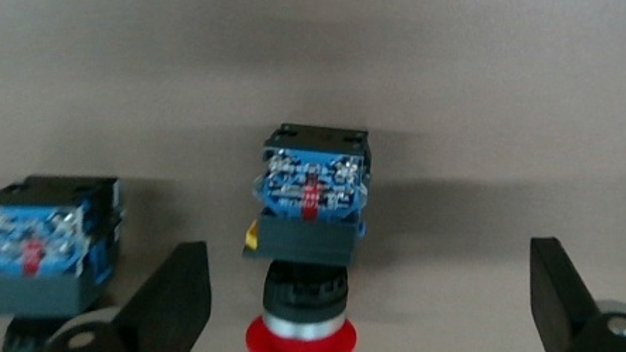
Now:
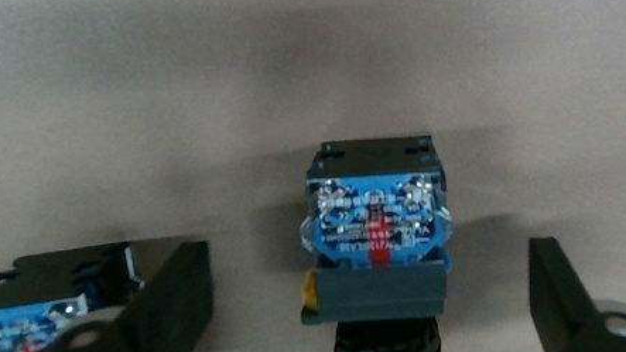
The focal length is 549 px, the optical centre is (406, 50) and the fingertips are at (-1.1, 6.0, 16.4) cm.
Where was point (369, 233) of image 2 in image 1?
[304, 194]
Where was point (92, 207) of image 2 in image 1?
[93, 144]
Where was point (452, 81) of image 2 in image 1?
[393, 93]
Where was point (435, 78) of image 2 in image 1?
[379, 88]
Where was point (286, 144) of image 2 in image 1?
[254, 119]
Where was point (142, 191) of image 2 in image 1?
[134, 138]
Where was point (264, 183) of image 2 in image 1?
[232, 144]
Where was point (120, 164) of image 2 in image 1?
[121, 115]
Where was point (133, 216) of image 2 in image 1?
[125, 156]
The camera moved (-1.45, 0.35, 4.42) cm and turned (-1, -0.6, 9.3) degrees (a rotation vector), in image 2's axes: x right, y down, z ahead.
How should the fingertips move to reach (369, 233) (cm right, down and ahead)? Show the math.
Same point in image 1: (304, 194)
Lens distortion: small
Without the rotation = (304, 194) rotated by (1, 0.6, -9.3) degrees = (334, 198)
Parallax in x = 334 - 369 = -35 px
Pixels from centre = 334 - 406 = -72 px
Depth = (focal length * move right - pixels from centre * move ahead) / parallax = (549 * (-1.45) - (-72) * 4.42) / (-35) = (-796.05 - (-318.24)) / (-35) = -477.81 / (-35) = 13.7 cm
Right of the camera = (x - centre x) * depth / focal length = (369 - 406) * 13.7 / 549 = -0.9 cm
Down from the camera = (y - centre y) * depth / focal length = (233 - 50) * 13.7 / 549 = 4.6 cm
Offset = (right, down, depth) - fingertips = (-0.9, 4.6, 13.7) - (-1.1, 6.0, 16.4) = (0.2, -1.4, -2.7) cm
Would closing now pinch that exact spot? maybe
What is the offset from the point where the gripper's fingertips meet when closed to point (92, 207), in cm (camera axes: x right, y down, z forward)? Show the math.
Same point in image 1: (93, 144)
Lens distortion: small
Without the rotation = (93, 144) rotated by (1, 0.6, -9.3) degrees = (120, 182)
Parallax in x = 120 - 92 = 28 px
Pixels from centre = 120 - 406 = -286 px
Depth = (focal length * move right - pixels from centre * move ahead) / parallax = (549 * (-1.45) - (-286) * 4.42) / 28 = (-796.05 - (-1264.12)) / 28 = 468.07 / 28 = 16.7 cm
Right of the camera = (x - centre x) * depth / focal length = (92 - 406) * 16.7 / 549 = -9.6 cm
Down from the camera = (y - centre y) * depth / focal length = (207 - 50) * 16.7 / 549 = 4.8 cm
Offset = (right, down, depth) - fingertips = (-9.6, 4.8, 16.7) - (-1.1, 6.0, 16.4) = (-8.5, -1.2, 0.3) cm
Would closing now pinch that exact spot? no
